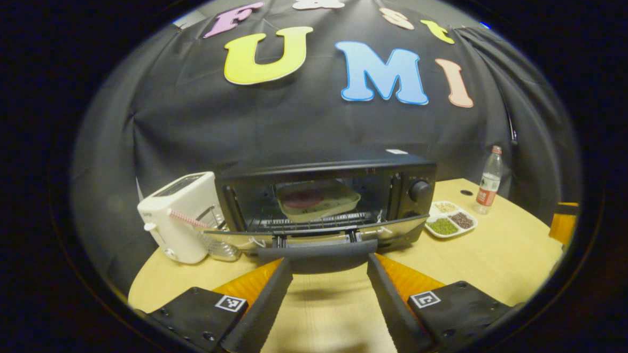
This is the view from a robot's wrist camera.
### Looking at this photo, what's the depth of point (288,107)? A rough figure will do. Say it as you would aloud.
fifty centimetres

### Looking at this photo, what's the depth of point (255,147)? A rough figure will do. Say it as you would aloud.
fifty-two centimetres

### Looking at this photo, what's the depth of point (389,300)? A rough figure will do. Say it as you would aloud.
seven centimetres

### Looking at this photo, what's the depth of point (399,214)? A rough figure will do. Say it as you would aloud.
twenty-five centimetres

